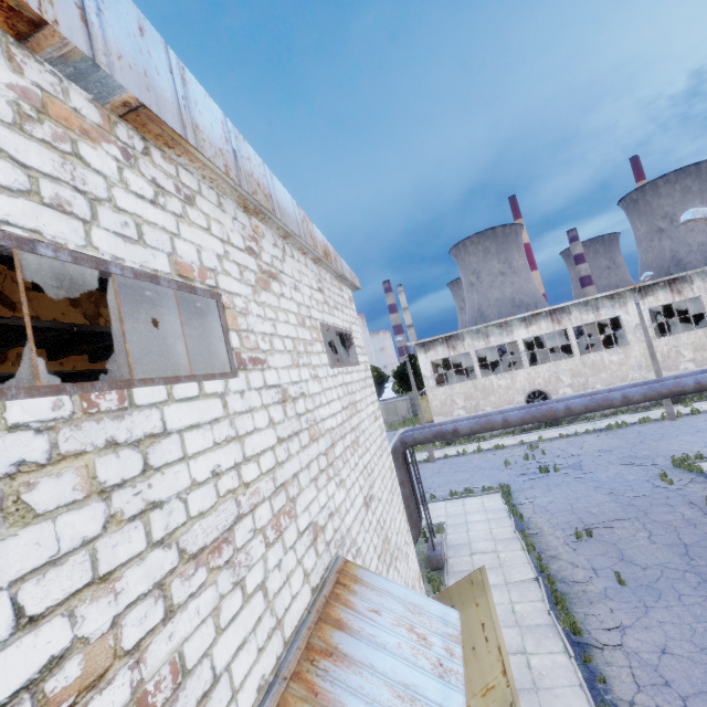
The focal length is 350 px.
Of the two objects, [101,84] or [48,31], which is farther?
[101,84]

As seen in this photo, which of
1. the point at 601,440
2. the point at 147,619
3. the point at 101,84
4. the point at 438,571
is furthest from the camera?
the point at 601,440

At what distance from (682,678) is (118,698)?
11.5 meters

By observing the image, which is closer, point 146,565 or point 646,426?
point 146,565

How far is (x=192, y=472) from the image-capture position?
123 inches

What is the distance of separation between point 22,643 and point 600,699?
11087 mm

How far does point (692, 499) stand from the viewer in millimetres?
14133

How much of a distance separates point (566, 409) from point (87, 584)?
14323 mm

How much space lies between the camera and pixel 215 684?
2.81 meters

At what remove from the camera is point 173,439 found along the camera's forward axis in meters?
3.02

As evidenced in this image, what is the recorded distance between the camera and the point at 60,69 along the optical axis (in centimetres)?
281

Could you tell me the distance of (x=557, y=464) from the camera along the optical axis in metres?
21.8

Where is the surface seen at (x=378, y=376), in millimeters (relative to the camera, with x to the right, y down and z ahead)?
(4058, 3698, 57719)

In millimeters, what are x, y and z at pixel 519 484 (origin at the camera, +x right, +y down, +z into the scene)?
(9494, 7476, 20188)

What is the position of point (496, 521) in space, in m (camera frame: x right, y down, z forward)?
(6.70, 7.89, 16.56)

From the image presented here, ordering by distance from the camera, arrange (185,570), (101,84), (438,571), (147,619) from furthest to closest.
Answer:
(438,571)
(101,84)
(185,570)
(147,619)

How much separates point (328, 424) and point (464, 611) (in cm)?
393

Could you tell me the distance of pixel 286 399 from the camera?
5.27 m

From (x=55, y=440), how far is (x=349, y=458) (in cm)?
576

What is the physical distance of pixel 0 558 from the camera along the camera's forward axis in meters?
1.77

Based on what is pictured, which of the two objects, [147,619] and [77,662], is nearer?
[77,662]

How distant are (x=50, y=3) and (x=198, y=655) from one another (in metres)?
4.94

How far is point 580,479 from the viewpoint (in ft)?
61.9
